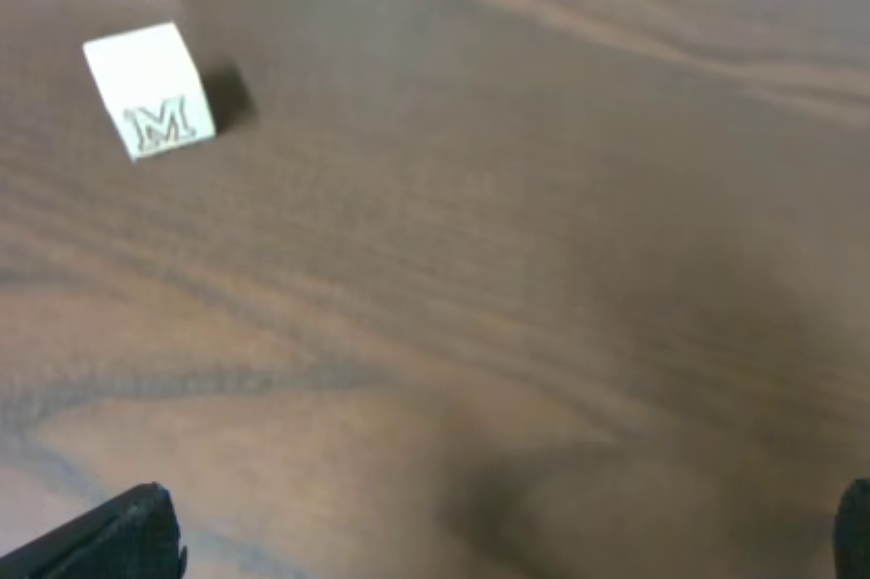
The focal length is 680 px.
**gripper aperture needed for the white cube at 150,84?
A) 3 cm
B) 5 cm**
A) 3 cm

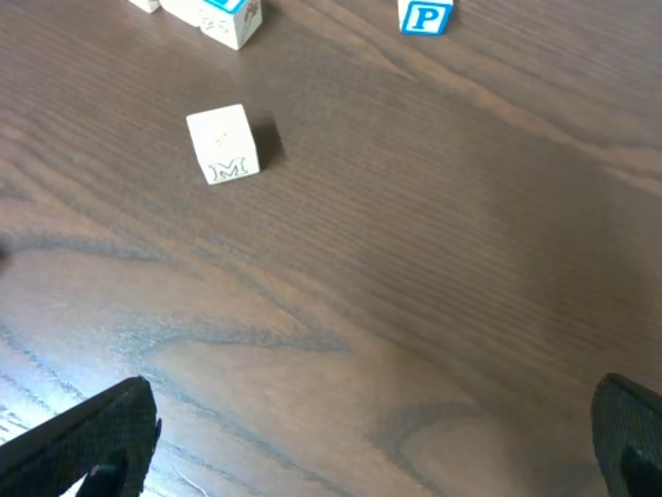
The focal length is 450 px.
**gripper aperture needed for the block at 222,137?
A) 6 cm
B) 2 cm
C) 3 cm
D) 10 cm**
C) 3 cm

